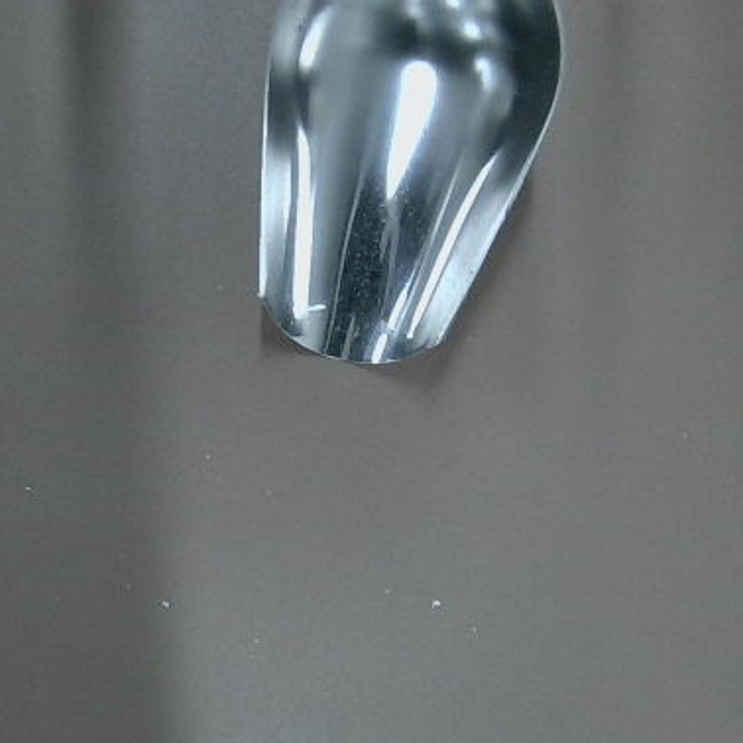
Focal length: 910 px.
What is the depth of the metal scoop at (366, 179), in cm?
31.8
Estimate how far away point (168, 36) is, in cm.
33.9
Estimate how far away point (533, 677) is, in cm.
34.5
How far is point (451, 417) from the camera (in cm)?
34.2
